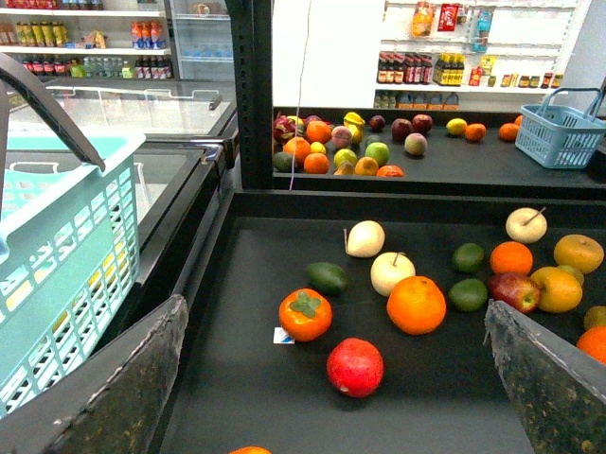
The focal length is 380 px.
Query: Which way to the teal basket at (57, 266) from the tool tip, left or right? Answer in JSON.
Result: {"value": "left"}
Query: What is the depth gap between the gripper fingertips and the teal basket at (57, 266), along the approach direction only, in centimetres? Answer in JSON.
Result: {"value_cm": 18}
